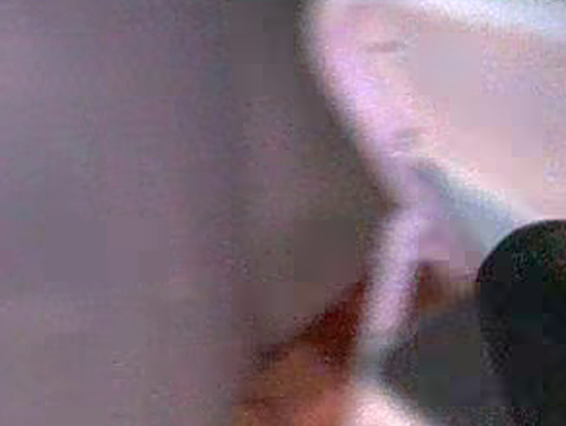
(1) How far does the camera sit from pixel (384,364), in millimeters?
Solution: Roughly 634 mm.
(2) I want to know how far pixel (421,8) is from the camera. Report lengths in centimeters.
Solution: Close to 37.0 cm.
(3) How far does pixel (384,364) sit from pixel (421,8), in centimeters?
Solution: ~34.0 cm
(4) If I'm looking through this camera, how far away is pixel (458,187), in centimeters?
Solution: Roughly 50.6 cm from the viewpoint.
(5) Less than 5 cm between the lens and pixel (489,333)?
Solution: No.
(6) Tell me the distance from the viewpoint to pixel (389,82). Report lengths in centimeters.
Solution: Depth: 45.5 cm.
